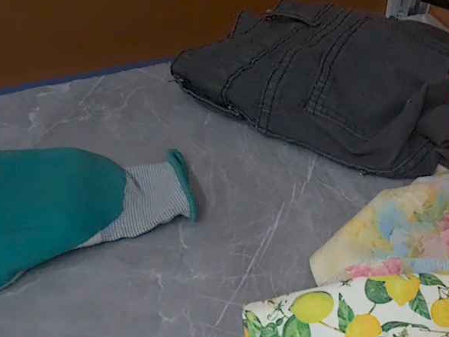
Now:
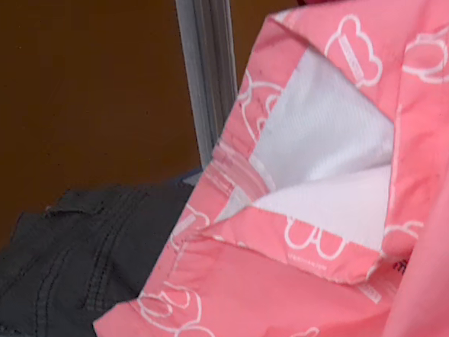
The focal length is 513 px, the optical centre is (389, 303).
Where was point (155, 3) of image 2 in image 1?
out of view
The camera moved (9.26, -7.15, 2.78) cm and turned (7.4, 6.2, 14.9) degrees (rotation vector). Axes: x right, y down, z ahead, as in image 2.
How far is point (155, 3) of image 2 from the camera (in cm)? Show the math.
Same point in image 1: out of view, so can't triangulate
Depth ≈ 55.4 cm
